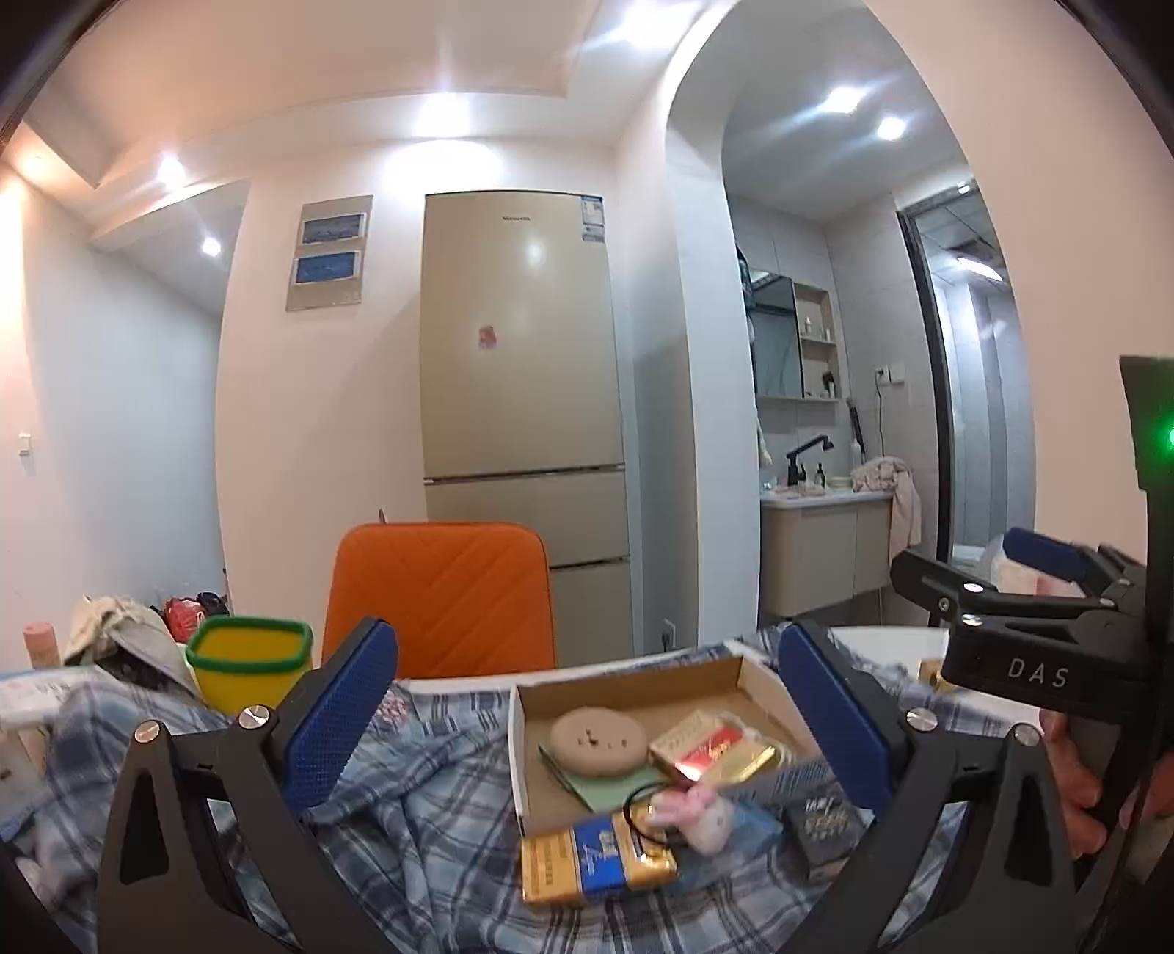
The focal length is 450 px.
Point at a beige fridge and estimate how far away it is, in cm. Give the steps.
Position in the image: (519, 382)
Edge pixels: (423, 434), (620, 423)
Apparent size = √((620 − 423)² + (434 − 423)²) = 197 px
True size ≈ 50.7 cm
Distance from the camera = focal length × true size / apparent size = 450 × 50.7 / 197 = 115.8 cm
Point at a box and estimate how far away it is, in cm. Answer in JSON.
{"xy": [739, 687], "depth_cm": 42.6}
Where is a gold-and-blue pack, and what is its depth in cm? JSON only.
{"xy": [593, 859], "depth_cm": 19.0}
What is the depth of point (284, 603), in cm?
140.9
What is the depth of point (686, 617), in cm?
143.5
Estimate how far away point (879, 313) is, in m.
1.76
